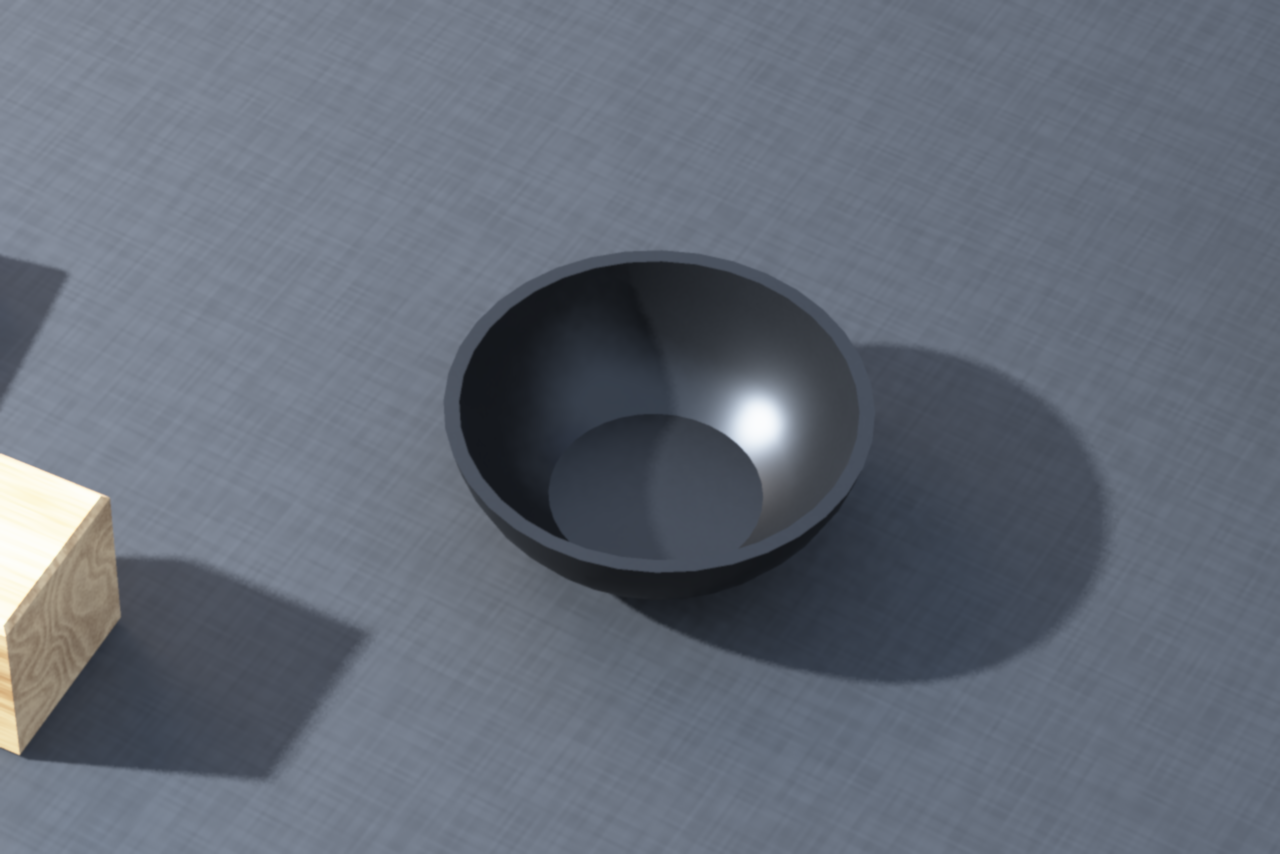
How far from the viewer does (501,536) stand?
0.955 meters

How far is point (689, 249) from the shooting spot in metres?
1.008

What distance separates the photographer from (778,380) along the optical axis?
37.99 inches

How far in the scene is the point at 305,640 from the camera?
3.074 feet

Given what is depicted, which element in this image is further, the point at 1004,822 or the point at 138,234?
the point at 138,234

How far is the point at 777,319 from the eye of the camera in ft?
3.158

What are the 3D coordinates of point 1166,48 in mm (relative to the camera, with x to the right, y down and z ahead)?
(114, -82, 1051)

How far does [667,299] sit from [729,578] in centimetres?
7.5

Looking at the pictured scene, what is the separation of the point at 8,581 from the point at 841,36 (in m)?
0.249

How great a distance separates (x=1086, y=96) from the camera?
1.041 m

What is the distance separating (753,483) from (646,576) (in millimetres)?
54

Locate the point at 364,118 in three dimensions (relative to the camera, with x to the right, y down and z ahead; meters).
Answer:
(-0.058, -0.065, 1.031)

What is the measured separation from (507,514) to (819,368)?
7.6 centimetres

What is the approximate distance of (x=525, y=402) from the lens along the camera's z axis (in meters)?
0.962

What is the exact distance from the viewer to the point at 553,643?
93.8cm

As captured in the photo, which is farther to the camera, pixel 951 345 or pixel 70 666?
pixel 951 345
